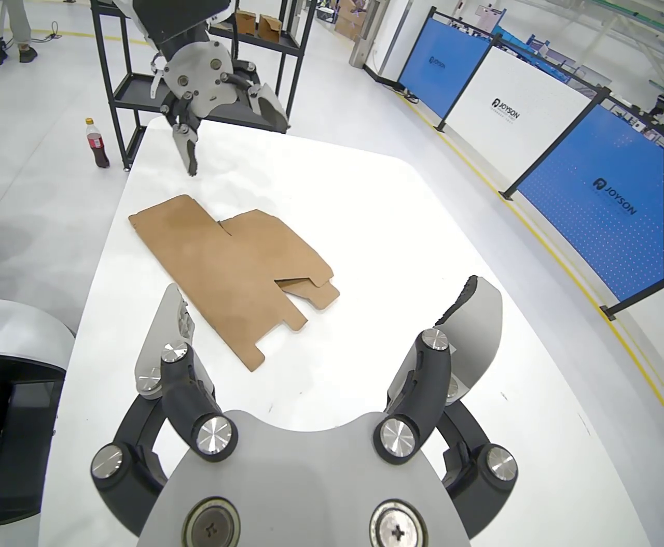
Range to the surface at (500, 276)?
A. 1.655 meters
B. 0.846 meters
A. 1.655 meters
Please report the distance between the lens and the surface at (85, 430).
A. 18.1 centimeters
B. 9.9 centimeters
A. 18.1 centimeters
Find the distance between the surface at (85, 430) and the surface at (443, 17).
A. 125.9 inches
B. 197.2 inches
B. 197.2 inches
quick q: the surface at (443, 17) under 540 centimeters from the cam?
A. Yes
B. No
A. Yes
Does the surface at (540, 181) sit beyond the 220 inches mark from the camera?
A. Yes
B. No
B. No
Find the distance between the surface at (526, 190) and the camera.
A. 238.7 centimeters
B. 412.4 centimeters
A. 238.7 centimeters
